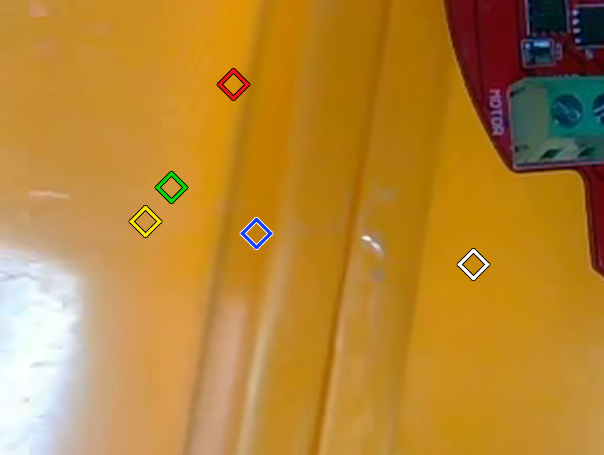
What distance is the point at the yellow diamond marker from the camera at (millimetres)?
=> 216 mm
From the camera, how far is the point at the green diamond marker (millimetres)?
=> 217 mm
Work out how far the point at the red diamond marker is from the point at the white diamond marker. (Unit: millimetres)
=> 83 mm
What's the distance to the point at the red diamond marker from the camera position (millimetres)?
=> 220 mm
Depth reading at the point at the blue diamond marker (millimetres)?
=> 212 mm
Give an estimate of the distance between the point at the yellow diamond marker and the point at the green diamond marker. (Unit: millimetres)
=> 11 mm
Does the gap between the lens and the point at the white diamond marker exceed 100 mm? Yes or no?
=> yes
